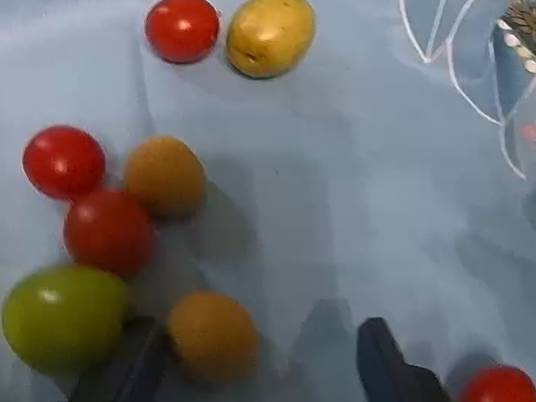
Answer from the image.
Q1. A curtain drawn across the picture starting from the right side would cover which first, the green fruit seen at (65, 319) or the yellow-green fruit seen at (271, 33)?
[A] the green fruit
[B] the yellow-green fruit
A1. B

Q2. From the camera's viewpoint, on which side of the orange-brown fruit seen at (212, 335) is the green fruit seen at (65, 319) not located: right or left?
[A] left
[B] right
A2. B

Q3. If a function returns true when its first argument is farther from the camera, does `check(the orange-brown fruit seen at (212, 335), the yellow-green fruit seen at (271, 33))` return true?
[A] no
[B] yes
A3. A

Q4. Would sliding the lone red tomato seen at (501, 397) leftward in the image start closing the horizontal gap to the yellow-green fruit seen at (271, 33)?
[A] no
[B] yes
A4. B

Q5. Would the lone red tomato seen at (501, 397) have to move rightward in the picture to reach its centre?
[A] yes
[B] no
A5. B

